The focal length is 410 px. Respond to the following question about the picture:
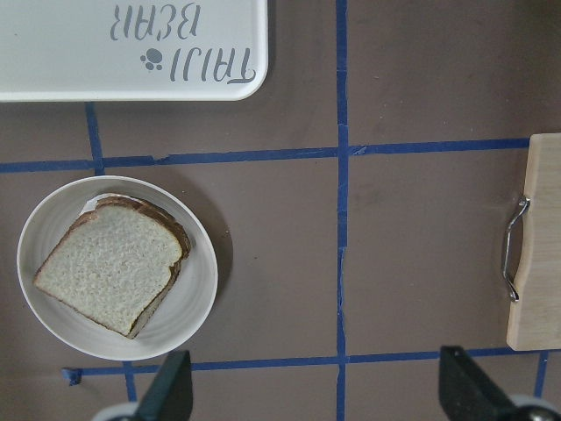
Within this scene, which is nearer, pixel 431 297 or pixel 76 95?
pixel 76 95

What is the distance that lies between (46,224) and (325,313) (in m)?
0.305

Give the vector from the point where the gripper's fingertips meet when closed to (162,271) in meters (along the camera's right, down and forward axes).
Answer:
(-0.128, 0.001, 0.235)

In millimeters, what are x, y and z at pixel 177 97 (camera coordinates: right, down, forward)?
(-100, -107, 388)

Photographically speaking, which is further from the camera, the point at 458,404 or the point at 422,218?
the point at 422,218

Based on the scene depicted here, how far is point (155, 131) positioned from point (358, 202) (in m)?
0.217

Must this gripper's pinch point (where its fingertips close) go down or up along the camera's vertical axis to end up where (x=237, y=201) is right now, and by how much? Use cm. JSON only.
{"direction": "up", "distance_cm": 6.7}

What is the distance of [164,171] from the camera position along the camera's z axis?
0.414 m

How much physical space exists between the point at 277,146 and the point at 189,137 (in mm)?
87

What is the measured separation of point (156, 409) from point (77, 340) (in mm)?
382

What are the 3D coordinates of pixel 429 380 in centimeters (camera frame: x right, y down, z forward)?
(17.2, 19.9, 47.9)

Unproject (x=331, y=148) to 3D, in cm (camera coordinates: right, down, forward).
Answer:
(5.0, -6.2, 41.0)

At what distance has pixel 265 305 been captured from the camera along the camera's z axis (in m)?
0.451

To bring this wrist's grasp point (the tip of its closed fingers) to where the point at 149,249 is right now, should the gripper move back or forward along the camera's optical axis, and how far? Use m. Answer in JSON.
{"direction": "forward", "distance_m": 0.226}

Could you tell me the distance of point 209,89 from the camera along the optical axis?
15.42 inches

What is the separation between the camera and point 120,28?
0.377m

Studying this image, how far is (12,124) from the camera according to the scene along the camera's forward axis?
0.398 m

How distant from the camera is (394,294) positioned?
450 mm

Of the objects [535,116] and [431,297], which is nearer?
[535,116]

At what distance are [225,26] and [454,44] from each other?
0.217 meters

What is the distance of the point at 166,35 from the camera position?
379 millimetres

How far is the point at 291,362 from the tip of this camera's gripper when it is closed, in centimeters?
33.1

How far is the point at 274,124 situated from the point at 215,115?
0.059 m

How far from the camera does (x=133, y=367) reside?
469 millimetres

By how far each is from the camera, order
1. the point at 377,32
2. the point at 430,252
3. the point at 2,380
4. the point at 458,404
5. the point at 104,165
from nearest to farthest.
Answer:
the point at 458,404, the point at 377,32, the point at 104,165, the point at 430,252, the point at 2,380

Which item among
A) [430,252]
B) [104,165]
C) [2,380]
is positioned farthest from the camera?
[2,380]

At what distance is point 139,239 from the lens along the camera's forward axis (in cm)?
38.2
